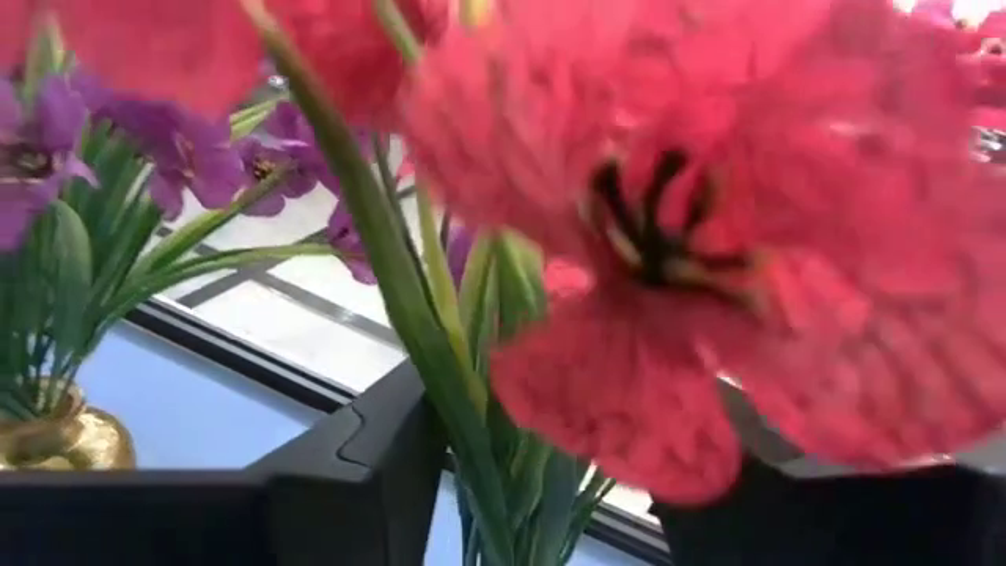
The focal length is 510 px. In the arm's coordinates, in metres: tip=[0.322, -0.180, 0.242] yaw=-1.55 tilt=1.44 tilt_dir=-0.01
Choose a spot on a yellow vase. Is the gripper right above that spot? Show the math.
Yellow vase: at (79, 439)
Going straight down, the gripper lands: below the image
Gap right in the image ≈ -0.168 m
Gap up in the image ≈ 0.072 m
Image right, in the arm's axes = (cos(yaw), sin(yaw)) = (cos(-1.55), sin(-1.55)) = (0.021, -1.000)
Image up, in the arm's axes = (-sin(yaw), cos(yaw)) = (1.000, 0.021)
Move = gap right × image right + gap up × image up = -0.168 × (0.021, -1.000) + 0.072 × (1.000, 0.021) = (0.068, 0.170) m
New position = tip + move = (0.322, -0.180) + (0.068, 0.170) = (0.390, -0.010) m
Length of the move = √(0.068² + 0.170²) = 0.183 m
Lined up (within 0.02 m)? 0.183 ≥ 0.02, so no
